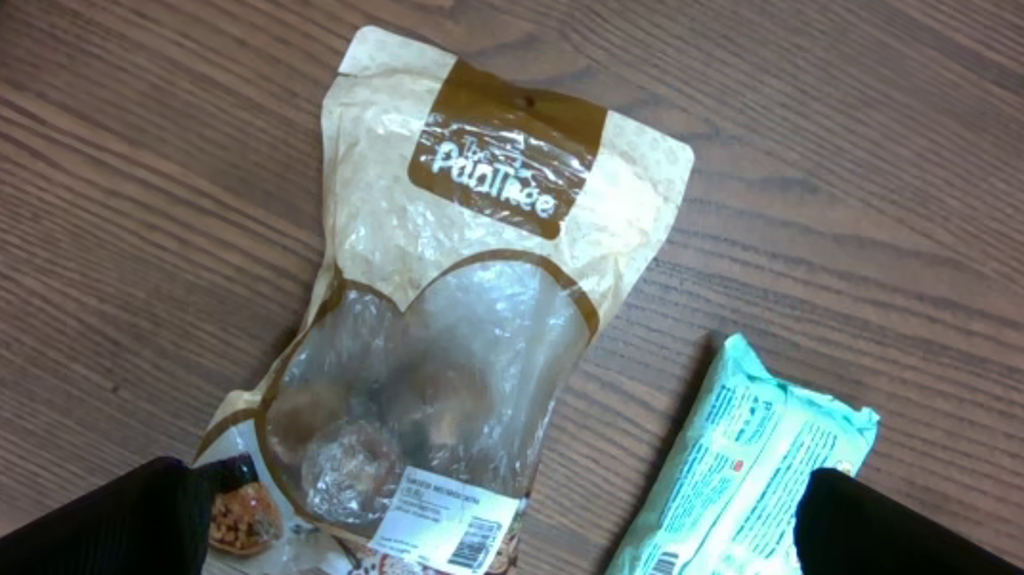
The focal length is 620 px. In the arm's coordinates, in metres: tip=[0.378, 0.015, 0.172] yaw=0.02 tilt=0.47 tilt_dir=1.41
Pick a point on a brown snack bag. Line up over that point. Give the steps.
Brown snack bag: pixel (505, 190)
Where the gripper would land: (459, 364)
Gap right in the image ≈ 0.018 m
Gap up in the image ≈ 0.070 m
Image right, in the arm's axes = (cos(yaw), sin(yaw)) = (cos(0.02), sin(0.02)) = (1.000, 0.020)
Image up, in the arm's axes = (-sin(yaw), cos(yaw)) = (-0.020, 1.000)
Move = gap right * image right + gap up * image up = 0.018 * (1.000, 0.020) + 0.070 * (-0.020, 1.000) = (0.017, 0.070) m
Goal = tip + move = (0.378, 0.015) + (0.017, 0.070) = (0.395, 0.085) m
Length of the move = sqrt(0.017^2 + 0.070^2) = 0.072 m
Lined up before moving (within 0.02 m)? 0.072 >= 0.02, so no
